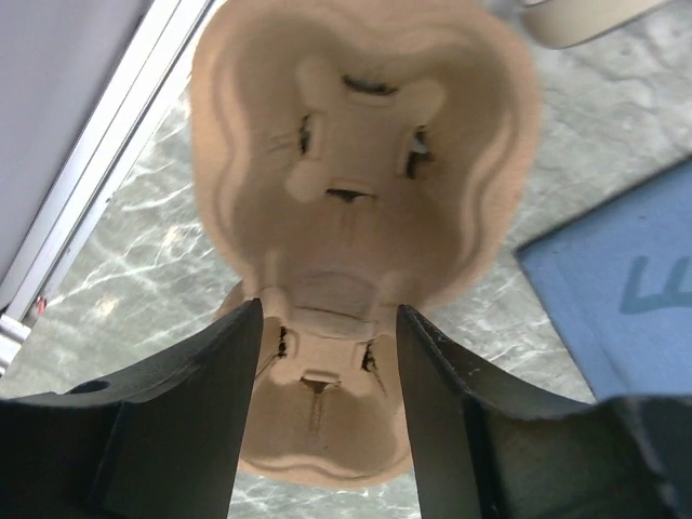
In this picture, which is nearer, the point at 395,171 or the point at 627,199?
the point at 395,171

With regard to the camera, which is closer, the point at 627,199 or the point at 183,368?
the point at 183,368

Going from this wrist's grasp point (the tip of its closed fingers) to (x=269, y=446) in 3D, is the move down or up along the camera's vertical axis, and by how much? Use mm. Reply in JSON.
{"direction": "down", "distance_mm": 74}

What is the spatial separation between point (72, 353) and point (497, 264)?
26.5 centimetres

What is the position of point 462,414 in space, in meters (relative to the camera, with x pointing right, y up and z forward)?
(0.019, -0.025, 0.068)

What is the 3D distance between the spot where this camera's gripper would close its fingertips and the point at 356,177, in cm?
6.1

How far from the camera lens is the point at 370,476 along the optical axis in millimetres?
210

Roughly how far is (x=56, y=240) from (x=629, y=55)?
31.6cm

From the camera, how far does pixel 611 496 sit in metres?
0.037

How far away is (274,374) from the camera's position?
230 mm

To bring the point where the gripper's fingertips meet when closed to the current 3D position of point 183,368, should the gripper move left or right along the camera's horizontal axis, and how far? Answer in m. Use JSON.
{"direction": "left", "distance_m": 0.028}

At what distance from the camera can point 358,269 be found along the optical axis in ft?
0.515

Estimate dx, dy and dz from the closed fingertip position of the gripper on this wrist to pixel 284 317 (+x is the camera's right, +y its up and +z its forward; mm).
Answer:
(-17, -3, 14)

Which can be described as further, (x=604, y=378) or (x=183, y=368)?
(x=604, y=378)

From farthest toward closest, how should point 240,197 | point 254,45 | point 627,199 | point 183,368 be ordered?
point 627,199
point 240,197
point 254,45
point 183,368

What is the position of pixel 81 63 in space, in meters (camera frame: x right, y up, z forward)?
(-0.128, 0.097, 0.204)

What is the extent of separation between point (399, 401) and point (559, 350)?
125 mm

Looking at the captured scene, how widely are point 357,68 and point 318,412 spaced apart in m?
0.170

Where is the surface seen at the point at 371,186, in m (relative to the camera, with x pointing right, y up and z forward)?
(0.011, 0.032, 0.178)

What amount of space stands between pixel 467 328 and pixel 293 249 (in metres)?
0.136

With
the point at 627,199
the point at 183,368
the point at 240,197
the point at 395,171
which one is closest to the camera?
the point at 183,368

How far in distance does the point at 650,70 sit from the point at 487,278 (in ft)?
0.392

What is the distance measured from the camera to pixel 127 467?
0.203ft

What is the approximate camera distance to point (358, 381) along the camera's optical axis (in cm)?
22.7

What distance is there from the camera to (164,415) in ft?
0.241

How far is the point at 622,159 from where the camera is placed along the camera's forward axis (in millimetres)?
202

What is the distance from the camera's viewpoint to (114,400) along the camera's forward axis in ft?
0.209
